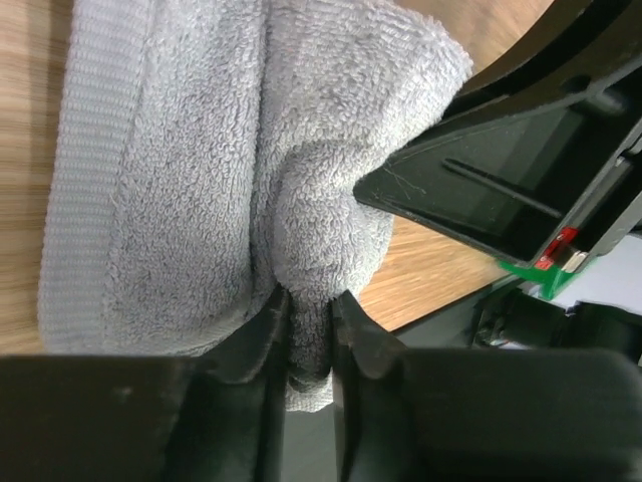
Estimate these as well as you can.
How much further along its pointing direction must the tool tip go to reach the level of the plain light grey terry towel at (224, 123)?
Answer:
0.025 m
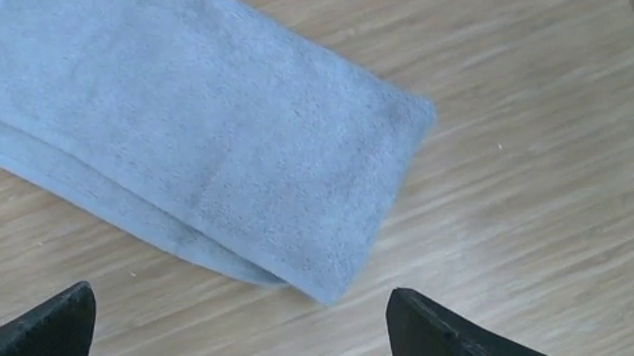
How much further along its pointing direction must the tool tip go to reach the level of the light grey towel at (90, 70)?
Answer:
0.162 m
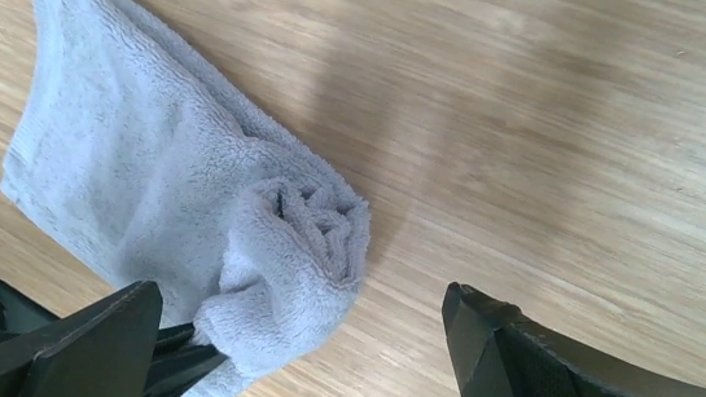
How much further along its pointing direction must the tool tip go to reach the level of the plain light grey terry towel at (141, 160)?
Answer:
0.085 m
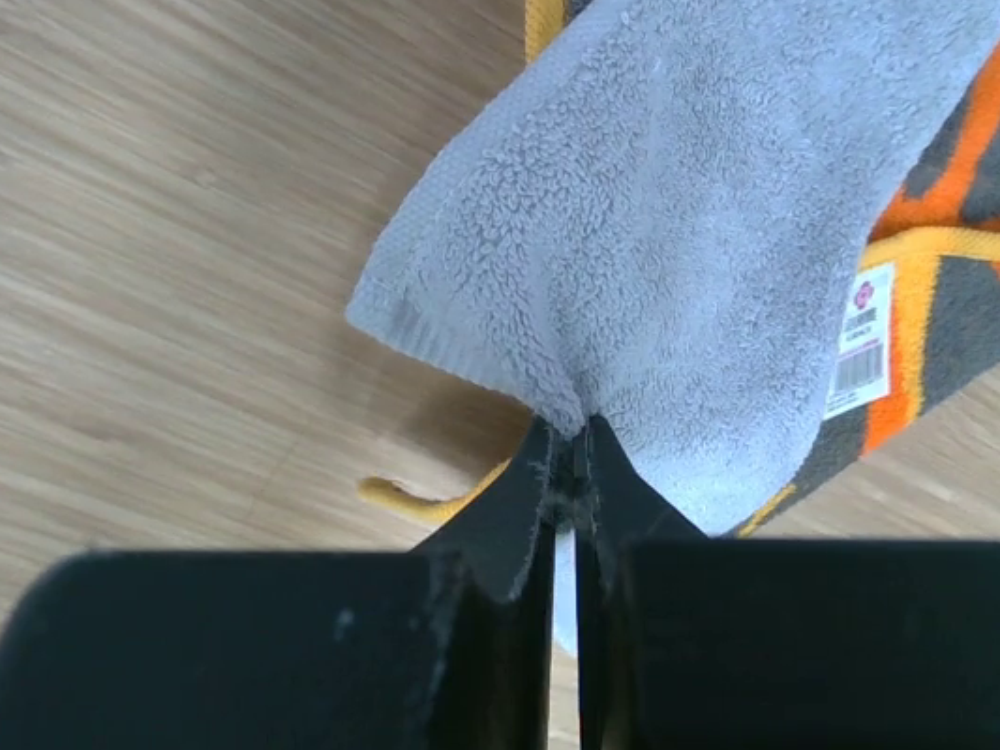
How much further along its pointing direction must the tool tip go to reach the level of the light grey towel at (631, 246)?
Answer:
0.038 m
